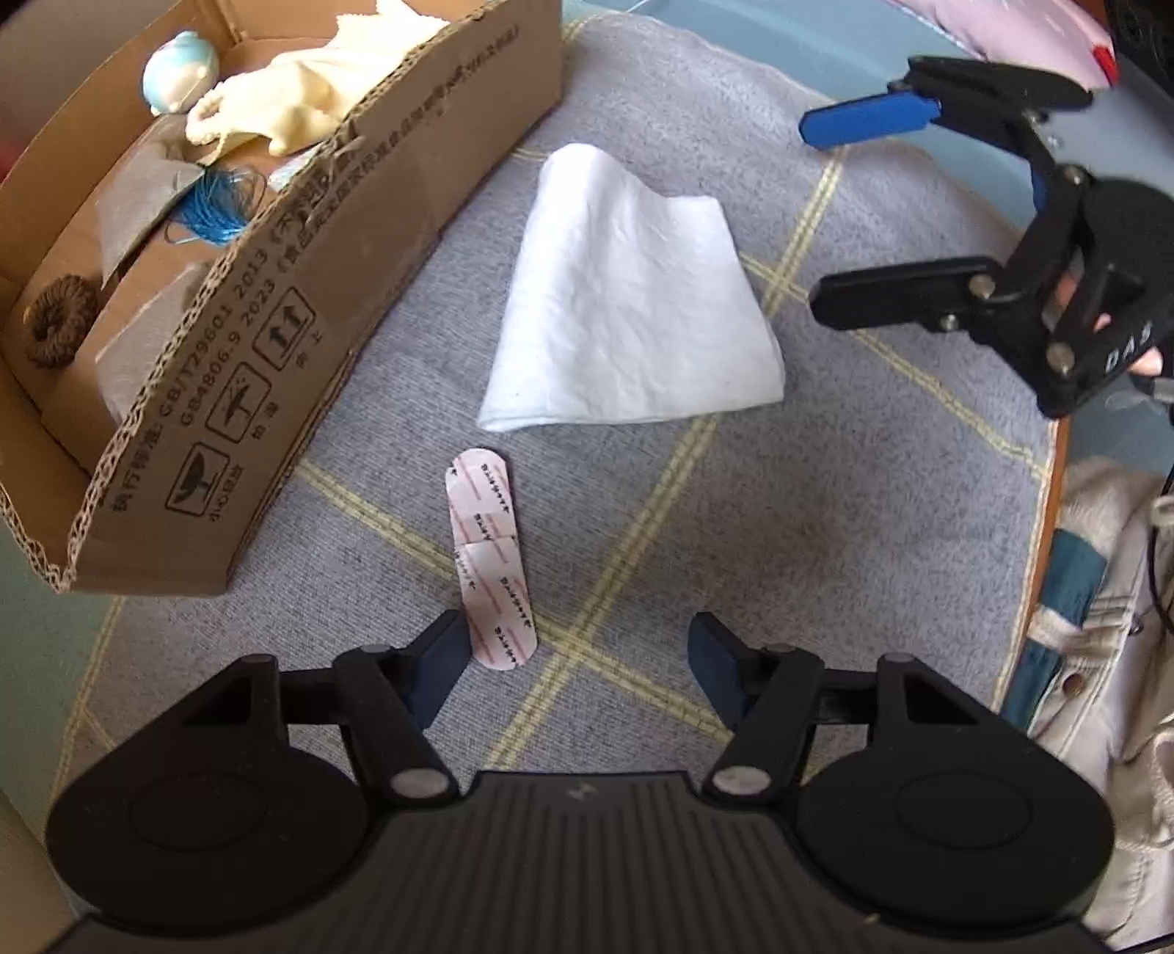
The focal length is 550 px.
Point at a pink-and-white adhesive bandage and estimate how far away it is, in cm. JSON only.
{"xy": [490, 558], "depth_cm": 16.9}
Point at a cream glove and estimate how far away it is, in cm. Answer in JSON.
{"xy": [294, 110], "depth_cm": 15.3}
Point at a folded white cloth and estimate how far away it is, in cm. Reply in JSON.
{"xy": [632, 300], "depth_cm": 17.0}
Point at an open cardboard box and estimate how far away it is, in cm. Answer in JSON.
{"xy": [307, 293], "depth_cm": 13.4}
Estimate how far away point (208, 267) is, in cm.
15.5
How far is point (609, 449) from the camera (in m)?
0.18
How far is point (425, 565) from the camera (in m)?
0.17
